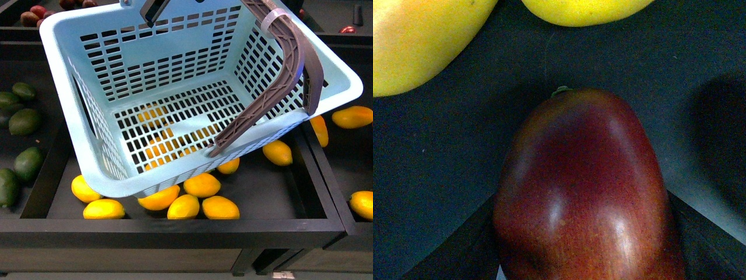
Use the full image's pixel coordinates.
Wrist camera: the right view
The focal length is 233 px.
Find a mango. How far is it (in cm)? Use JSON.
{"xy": [582, 186], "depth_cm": 6.7}
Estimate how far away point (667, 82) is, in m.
0.118
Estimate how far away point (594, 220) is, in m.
0.065
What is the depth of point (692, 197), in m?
0.113
